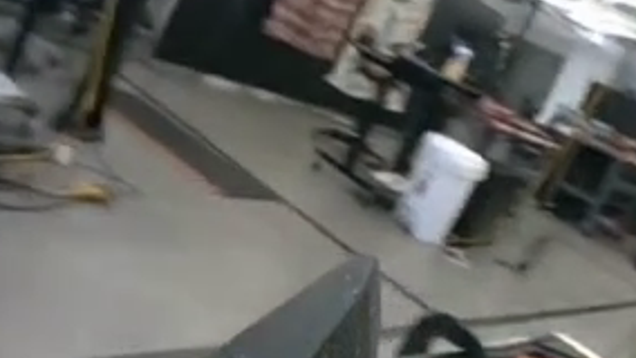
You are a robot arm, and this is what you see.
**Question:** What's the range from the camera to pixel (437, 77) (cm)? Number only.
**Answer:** 501

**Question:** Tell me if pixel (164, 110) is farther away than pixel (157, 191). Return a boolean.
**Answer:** True

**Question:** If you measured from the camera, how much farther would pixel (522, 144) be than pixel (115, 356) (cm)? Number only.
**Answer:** 312

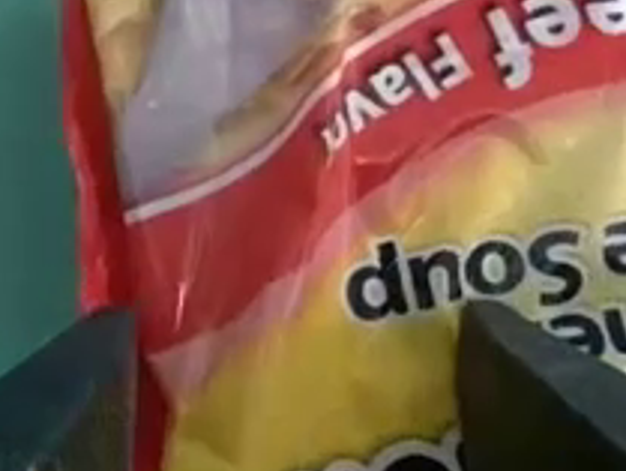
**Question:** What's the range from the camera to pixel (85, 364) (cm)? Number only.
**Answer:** 9

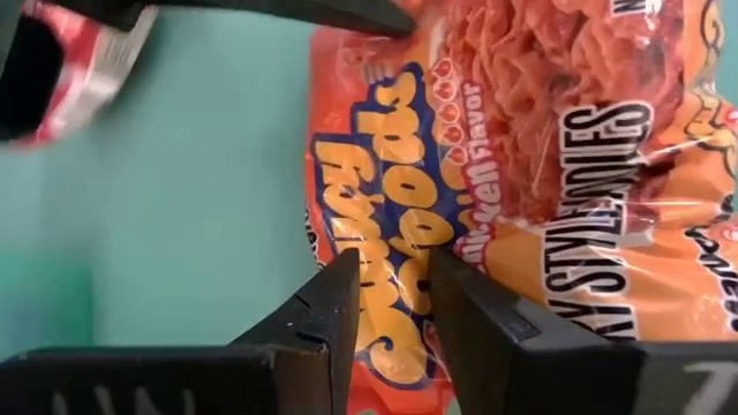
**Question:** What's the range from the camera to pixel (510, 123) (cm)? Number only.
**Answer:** 8

